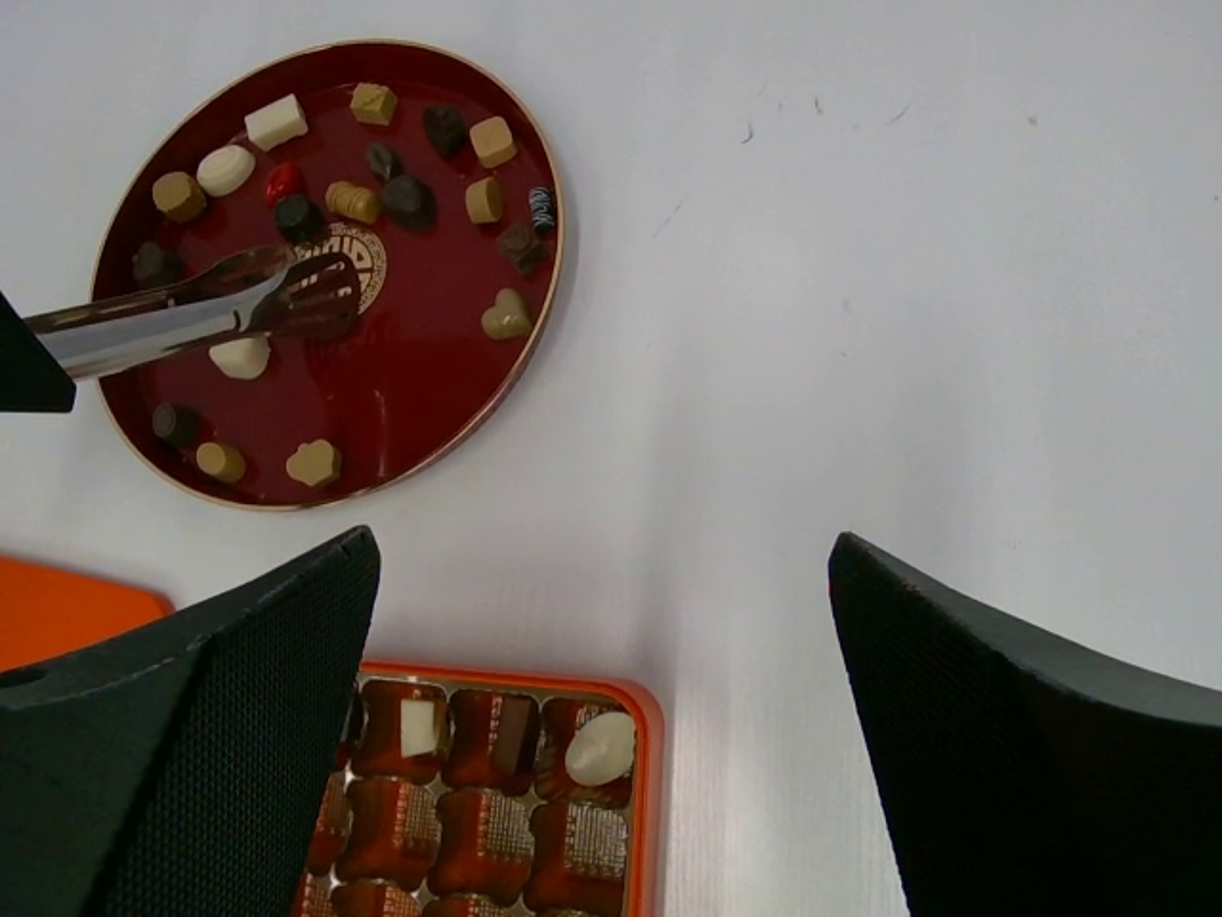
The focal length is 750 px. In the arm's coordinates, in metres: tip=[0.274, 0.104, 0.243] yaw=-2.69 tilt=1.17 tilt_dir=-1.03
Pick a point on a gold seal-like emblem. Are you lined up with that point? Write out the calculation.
Gold seal-like emblem: at (358, 243)
Spot straight below the gripper: (705, 627)
Offset right in the picture: about -0.204 m
Offset up in the picture: about 0.229 m
Picture right, in the arm's axes = (cos(yaw), sin(yaw)) = (cos(-2.69), sin(-2.69)) = (-0.900, -0.436)
Picture up, in the arm's axes = (-sin(yaw), cos(yaw)) = (0.436, -0.900)
Move = offset right * picture right + offset up * picture up = -0.204 * (-0.900, -0.436) + 0.229 * (0.436, -0.900) = (0.283, -0.117) m
Target = tip + move = (0.274, 0.104) + (0.283, -0.117) = (0.557, -0.013) m
Length of the move = sqrt(0.283^2 + (-0.117)^2) = 0.306 m
Lined up (within 0.02 m)? 0.306 >= 0.02, so no
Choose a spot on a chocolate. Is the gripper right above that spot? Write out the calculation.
Chocolate: at (443, 123)
Spot straight below the gripper: (705, 627)
Offset right in the picture: about -0.146 m
Offset up in the picture: about 0.295 m
Picture right, in the arm's axes = (cos(yaw), sin(yaw)) = (cos(-2.69), sin(-2.69)) = (-0.900, -0.436)
Picture up, in the arm's axes = (-sin(yaw), cos(yaw)) = (0.436, -0.900)
Move = offset right * picture right + offset up * picture up = -0.146 * (-0.900, -0.436) + 0.295 * (0.436, -0.900) = (0.260, -0.202) m
Target = tip + move = (0.274, 0.104) + (0.260, -0.202) = (0.534, -0.098) m
Length of the move = sqrt(0.260^2 + (-0.202)^2) = 0.329 m
Lined up (within 0.02 m)? 0.329 >= 0.02, so no
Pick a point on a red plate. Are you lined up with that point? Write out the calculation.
Red plate: at (396, 392)
Spot straight below the gripper: (705, 627)
Offset right in the picture: about -0.170 m
Offset up in the picture: about 0.130 m
Picture right, in the arm's axes = (cos(yaw), sin(yaw)) = (cos(-2.69), sin(-2.69)) = (-0.900, -0.436)
Picture up, in the arm's axes = (-sin(yaw), cos(yaw)) = (0.436, -0.900)
Move = offset right * picture right + offset up * picture up = -0.170 * (-0.900, -0.436) + 0.130 * (0.436, -0.900) = (0.210, -0.043) m
Target = tip + move = (0.274, 0.104) + (0.210, -0.043) = (0.484, 0.061) m
Length of the move = sqrt(0.210^2 + (-0.043)^2) = 0.214 m
Lined up (within 0.02 m)? 0.214 >= 0.02, so no
